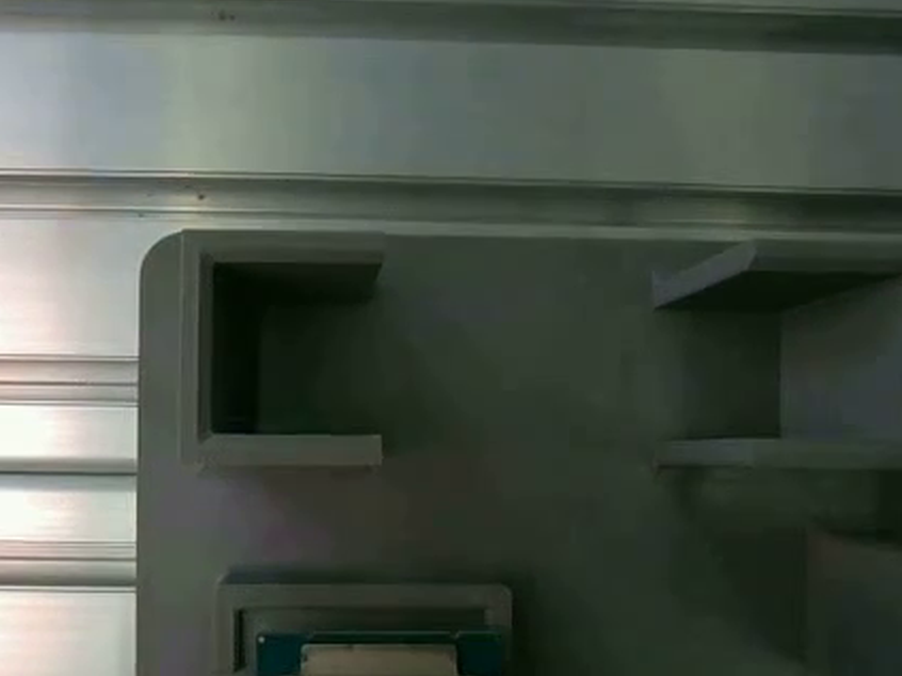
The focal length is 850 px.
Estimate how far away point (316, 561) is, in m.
0.17
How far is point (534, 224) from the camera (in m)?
0.18
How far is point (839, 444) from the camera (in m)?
0.14
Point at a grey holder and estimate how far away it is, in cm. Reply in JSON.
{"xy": [822, 344], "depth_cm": 16.0}
